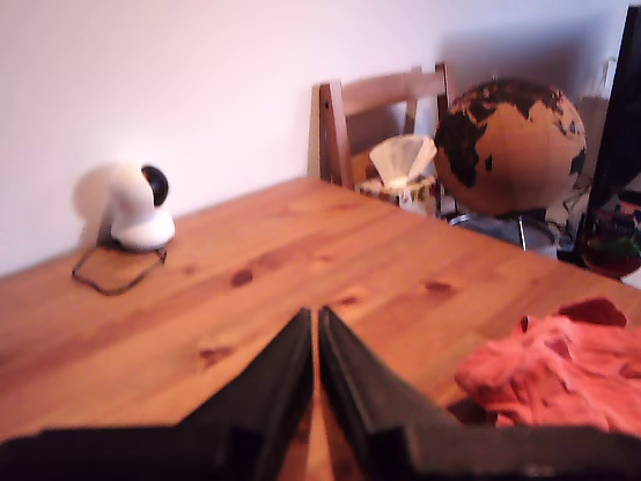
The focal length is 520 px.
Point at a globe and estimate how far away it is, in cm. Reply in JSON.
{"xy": [509, 146], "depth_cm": 89.2}
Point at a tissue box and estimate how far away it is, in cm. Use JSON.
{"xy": [402, 175], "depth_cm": 104.7}
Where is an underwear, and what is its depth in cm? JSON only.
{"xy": [566, 372], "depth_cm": 41.7}
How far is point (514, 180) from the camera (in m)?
0.905
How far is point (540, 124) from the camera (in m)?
0.880
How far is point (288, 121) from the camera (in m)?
0.954
